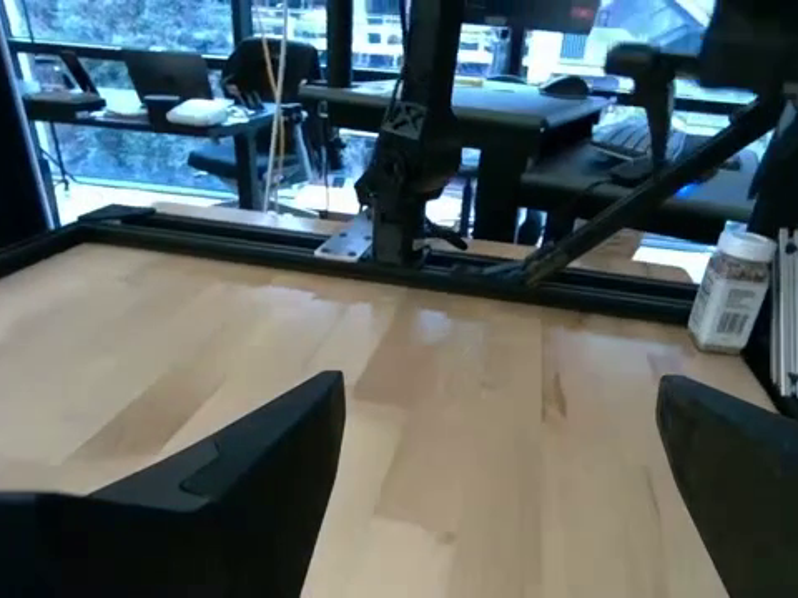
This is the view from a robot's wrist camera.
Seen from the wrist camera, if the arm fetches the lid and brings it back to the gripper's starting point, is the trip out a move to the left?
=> no
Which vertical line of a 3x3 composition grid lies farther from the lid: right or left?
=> left
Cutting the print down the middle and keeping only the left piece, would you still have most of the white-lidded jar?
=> no
